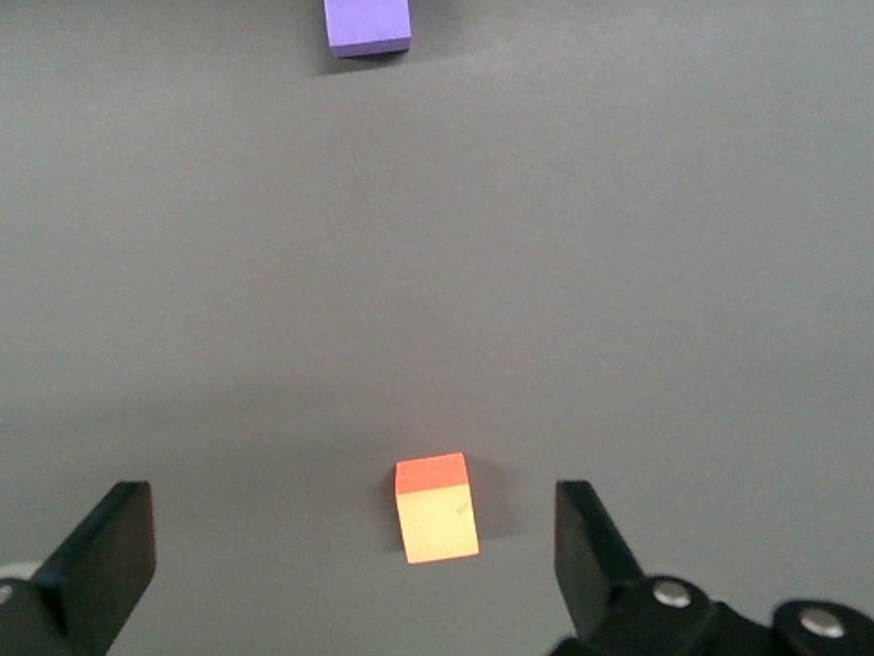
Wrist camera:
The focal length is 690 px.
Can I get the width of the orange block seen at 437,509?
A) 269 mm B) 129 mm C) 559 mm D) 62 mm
D
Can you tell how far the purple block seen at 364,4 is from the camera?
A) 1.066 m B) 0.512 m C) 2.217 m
B
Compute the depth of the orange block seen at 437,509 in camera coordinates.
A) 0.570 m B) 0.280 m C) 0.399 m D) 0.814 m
A
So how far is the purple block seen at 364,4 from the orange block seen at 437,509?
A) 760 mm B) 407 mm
B
